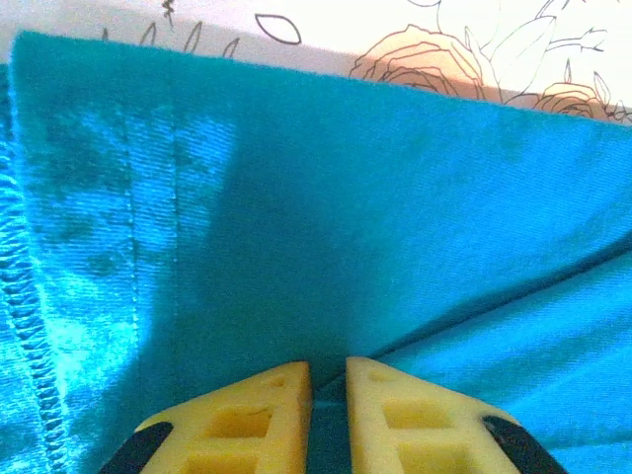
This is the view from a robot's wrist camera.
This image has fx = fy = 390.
Q1. Distance of the blue cloth at pixel (218, 221) from the lens in centimeters? Answer in JSON.
A1. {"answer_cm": 7.2}

Q2. by how far is the blue cloth at pixel (218, 221) above or below the gripper axis in the wrist cam image
Report lengths in centimeters. Answer in JSON. Positive means down.
A2. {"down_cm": -4.3}

Q3. Please report the left/right offset of the blue cloth at pixel (218, 221) from the gripper. Report lengths in centimeters. Answer in JSON. Use signs: + is left.
A3. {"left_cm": 2.1}

